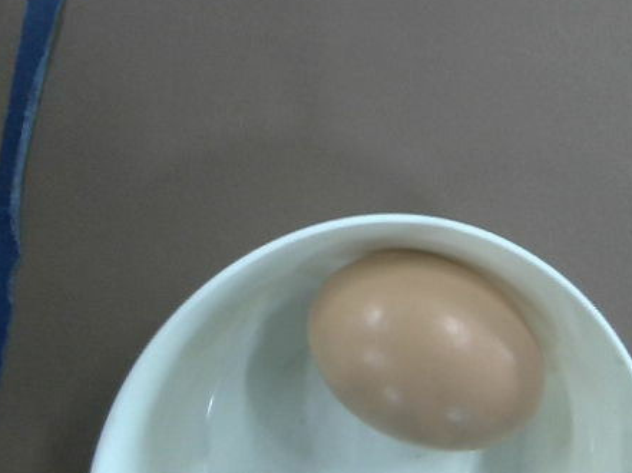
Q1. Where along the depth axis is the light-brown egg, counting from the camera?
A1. Approx. 14.9 centimeters.

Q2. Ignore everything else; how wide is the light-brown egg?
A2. Approx. 5.8 centimeters.

